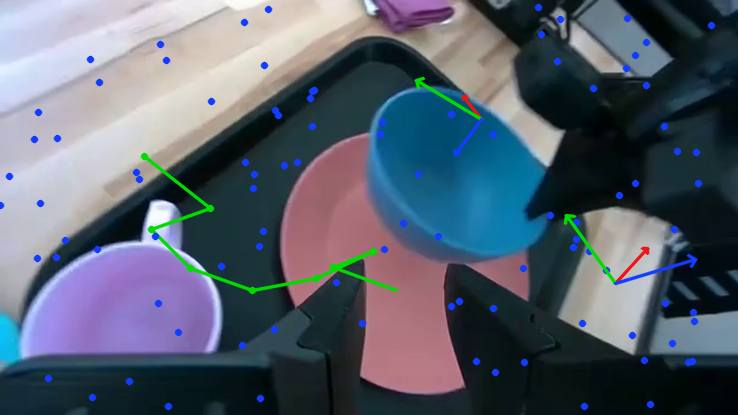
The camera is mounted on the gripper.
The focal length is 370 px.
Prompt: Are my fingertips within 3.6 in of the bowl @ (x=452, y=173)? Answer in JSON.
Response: {"estimate": false}

